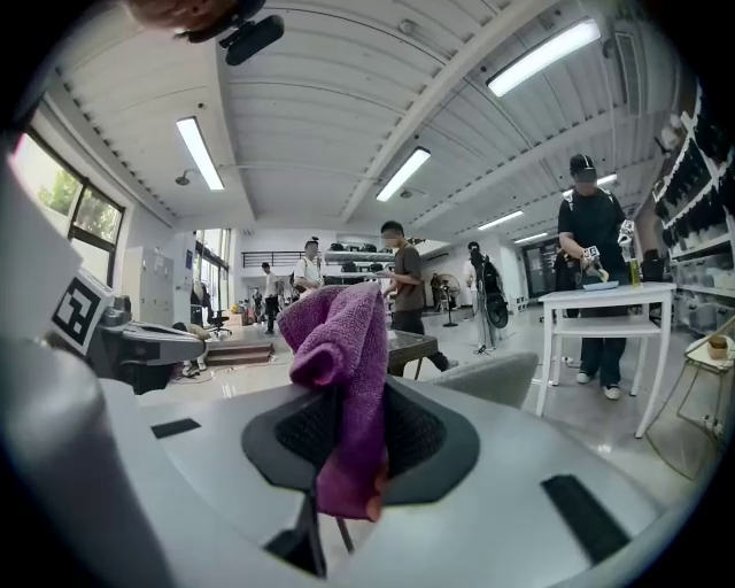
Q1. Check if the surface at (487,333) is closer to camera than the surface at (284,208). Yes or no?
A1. Yes.

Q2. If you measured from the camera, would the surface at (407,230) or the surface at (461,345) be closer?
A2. surface at (461,345)

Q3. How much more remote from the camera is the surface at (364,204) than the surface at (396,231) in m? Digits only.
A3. 2.05

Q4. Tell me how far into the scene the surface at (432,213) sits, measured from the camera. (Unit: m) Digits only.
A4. 3.88

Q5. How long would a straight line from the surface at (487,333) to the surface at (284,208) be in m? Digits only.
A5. 4.43

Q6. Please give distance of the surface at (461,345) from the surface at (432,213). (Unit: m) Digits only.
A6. 3.08

